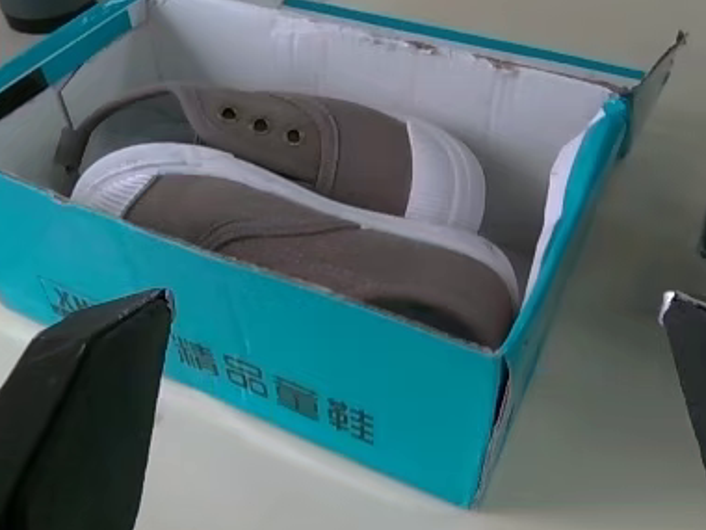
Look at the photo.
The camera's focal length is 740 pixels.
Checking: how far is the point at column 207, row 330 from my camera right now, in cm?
Roughly 23.5 cm.

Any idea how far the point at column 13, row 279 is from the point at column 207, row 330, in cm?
Roughly 9.6 cm.

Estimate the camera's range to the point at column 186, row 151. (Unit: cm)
Roughly 24.8 cm.

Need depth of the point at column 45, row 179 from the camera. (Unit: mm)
Roughly 291 mm.

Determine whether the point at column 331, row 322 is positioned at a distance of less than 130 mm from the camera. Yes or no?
No.

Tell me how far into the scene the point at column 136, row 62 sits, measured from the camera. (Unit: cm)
Roughly 32.4 cm.

